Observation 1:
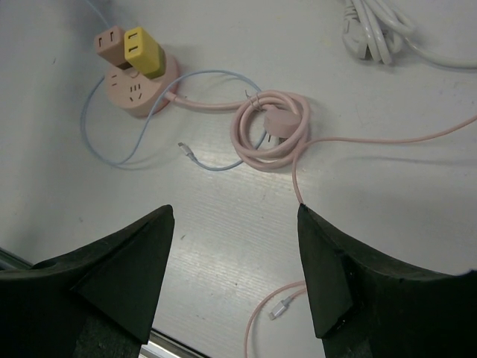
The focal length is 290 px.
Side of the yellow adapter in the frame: left.
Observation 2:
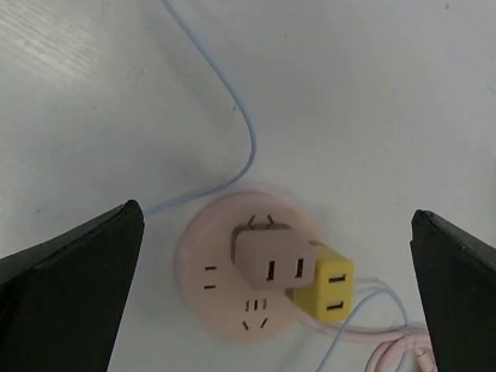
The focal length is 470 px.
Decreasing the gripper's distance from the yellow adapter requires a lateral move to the right.
